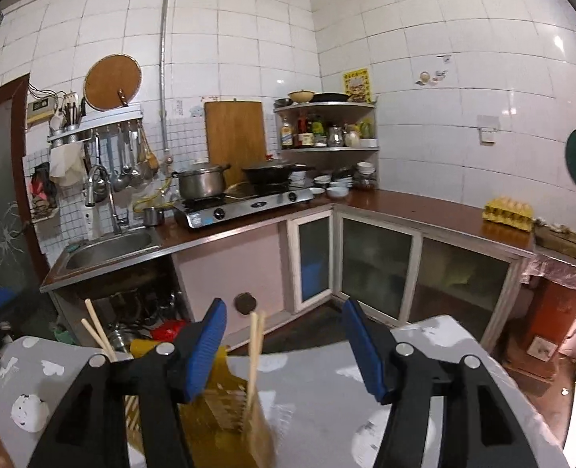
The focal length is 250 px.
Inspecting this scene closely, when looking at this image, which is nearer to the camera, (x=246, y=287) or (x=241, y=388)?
(x=241, y=388)

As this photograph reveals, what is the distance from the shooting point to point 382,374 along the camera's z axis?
0.222ft

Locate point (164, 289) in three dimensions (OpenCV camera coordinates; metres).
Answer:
(-0.719, 0.322, 1.274)

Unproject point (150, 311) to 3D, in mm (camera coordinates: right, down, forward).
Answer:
(-831, 470, 1273)

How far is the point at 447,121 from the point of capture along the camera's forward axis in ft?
3.868

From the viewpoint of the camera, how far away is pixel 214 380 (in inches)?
7.86

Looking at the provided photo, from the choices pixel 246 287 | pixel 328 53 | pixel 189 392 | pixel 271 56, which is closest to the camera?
pixel 189 392

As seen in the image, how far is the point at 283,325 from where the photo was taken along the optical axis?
56.89 inches

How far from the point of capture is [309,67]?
1773 mm

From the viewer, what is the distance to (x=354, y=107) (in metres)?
1.533

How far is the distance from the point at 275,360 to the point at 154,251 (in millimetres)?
721

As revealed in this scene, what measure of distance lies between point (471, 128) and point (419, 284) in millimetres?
990

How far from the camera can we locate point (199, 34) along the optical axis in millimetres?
1172

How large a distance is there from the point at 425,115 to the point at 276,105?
1066mm

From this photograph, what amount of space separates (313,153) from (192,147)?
0.959m

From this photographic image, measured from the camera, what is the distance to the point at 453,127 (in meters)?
1.162

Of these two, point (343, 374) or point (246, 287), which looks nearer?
point (343, 374)

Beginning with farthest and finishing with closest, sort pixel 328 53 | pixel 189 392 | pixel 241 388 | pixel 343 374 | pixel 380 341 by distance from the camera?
pixel 328 53 → pixel 343 374 → pixel 241 388 → pixel 380 341 → pixel 189 392

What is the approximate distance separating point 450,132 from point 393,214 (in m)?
0.743

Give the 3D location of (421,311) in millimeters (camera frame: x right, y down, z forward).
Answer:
(703, 401, 1105)

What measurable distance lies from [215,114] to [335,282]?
1.345 meters

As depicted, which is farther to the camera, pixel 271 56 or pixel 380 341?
pixel 271 56

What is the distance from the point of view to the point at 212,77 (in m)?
1.334
